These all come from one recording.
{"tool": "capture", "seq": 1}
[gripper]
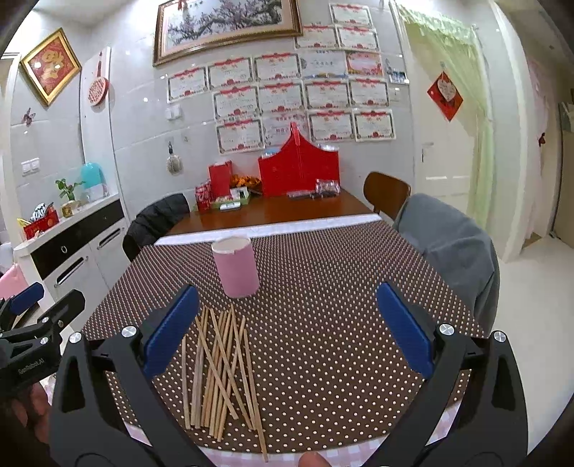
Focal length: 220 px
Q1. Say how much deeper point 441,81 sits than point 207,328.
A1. 31.9 in

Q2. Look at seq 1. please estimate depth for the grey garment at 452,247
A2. 17.7 in

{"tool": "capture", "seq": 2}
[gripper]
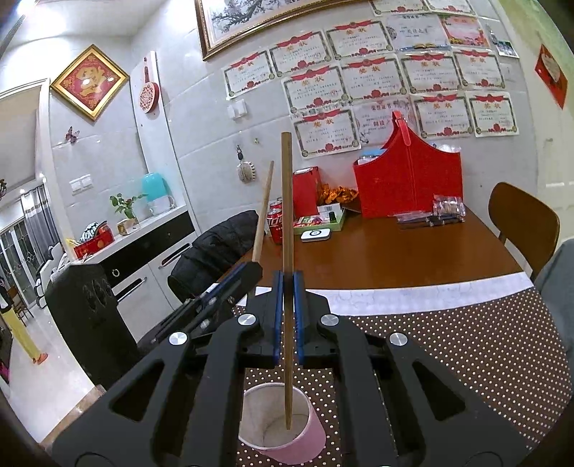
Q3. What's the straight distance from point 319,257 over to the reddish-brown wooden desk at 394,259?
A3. 8.4 in

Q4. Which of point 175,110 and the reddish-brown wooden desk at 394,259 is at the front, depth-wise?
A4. the reddish-brown wooden desk at 394,259

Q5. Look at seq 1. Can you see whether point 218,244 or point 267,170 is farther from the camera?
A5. point 267,170

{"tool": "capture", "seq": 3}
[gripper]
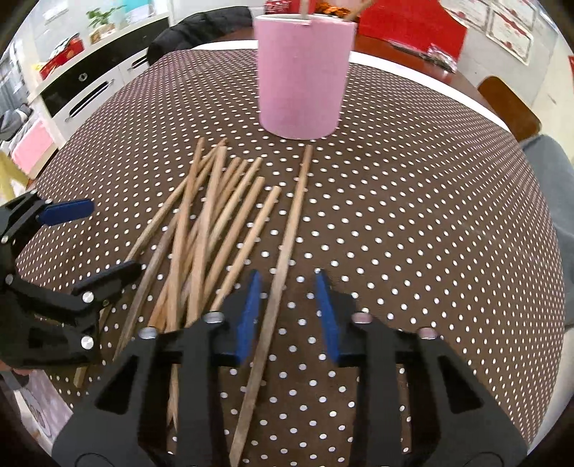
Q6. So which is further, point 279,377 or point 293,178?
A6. point 293,178

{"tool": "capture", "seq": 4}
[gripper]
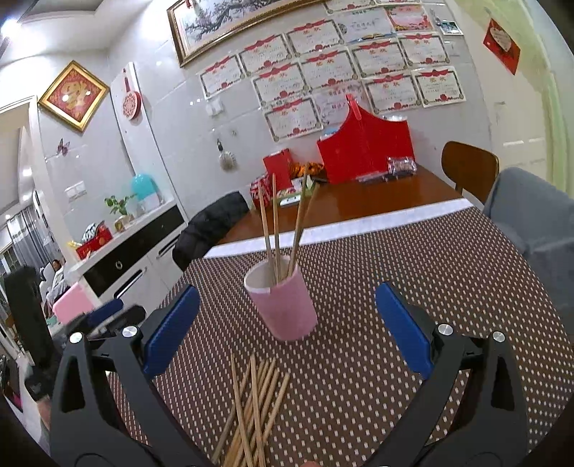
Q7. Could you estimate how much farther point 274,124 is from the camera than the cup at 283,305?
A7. 32.4 in

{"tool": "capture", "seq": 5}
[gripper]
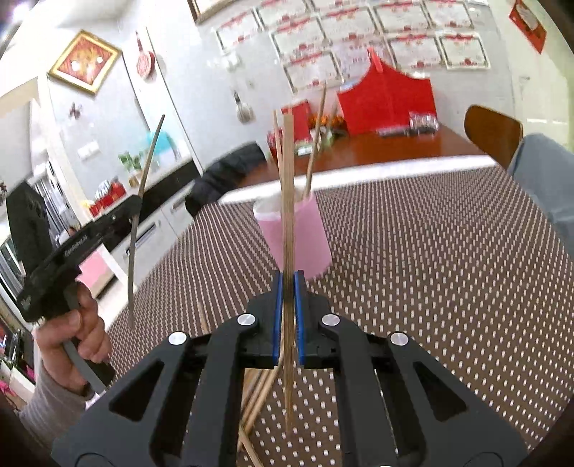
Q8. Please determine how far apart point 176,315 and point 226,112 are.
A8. 48.0 in

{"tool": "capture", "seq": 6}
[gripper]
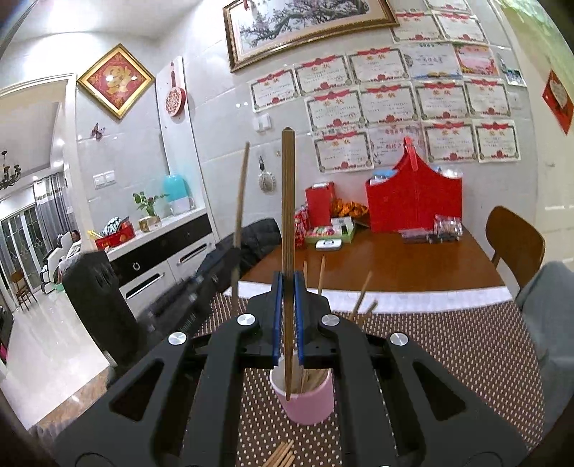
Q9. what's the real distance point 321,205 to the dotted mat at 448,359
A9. 32.4 in

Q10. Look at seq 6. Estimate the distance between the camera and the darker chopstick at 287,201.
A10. 4.6 in

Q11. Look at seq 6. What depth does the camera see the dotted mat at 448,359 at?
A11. 10.1 in

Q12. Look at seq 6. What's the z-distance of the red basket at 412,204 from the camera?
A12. 30.1 in

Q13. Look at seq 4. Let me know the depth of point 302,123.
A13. 41.9 in

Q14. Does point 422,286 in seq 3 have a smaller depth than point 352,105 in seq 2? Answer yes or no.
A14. yes

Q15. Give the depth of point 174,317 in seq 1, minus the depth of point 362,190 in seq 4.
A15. -27.6 in

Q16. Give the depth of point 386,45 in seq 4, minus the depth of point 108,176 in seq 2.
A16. -12.8 in

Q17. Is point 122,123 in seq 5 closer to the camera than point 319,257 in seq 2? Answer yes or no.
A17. no

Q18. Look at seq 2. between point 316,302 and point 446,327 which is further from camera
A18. point 446,327

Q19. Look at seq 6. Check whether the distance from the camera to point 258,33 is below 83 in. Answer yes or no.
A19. yes

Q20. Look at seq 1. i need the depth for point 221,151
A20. 48.9 in

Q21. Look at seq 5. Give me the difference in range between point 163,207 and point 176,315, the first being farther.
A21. 35.1 in

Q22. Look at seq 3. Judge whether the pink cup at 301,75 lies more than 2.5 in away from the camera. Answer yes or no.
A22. yes

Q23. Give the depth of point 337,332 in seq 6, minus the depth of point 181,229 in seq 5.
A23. -49.4 in

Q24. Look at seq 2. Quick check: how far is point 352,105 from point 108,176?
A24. 59.1 in

